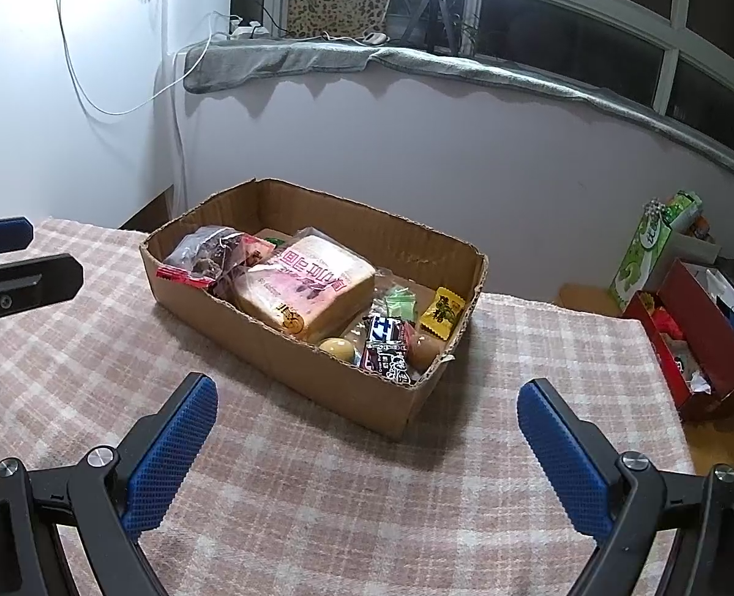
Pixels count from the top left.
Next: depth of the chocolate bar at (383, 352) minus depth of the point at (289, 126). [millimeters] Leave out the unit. -433
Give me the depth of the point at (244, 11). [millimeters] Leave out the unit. 967
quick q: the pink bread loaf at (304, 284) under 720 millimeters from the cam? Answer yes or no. yes
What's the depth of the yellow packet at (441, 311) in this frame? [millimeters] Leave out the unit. 316
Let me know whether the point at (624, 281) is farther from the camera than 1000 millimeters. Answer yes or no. no
